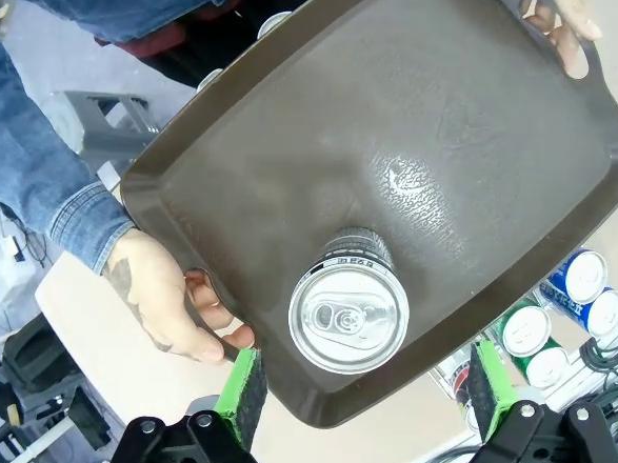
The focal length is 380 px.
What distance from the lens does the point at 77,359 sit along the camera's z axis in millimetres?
547

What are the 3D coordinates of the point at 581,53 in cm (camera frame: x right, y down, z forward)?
(21.9, -14.5, 22.6)

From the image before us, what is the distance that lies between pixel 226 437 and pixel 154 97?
152.2 cm

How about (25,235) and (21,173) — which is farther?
(25,235)

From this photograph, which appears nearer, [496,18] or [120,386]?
[496,18]

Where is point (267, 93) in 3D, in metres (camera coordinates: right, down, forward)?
(-0.032, -0.110, 0.289)

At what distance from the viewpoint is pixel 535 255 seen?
268 millimetres

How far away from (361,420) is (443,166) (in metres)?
0.376

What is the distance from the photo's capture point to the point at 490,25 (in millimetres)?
252

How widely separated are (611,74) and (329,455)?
686 millimetres

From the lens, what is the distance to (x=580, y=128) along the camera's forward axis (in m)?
0.252

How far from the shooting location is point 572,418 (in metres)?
0.077

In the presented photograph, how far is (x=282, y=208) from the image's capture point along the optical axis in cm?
30.1

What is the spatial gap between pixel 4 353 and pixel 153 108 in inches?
49.01

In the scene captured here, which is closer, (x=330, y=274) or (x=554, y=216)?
(x=330, y=274)

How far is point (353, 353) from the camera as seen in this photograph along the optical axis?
16.8 cm

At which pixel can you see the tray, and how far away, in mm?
[445, 120], 271 mm

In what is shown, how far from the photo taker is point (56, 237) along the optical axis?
0.810 feet
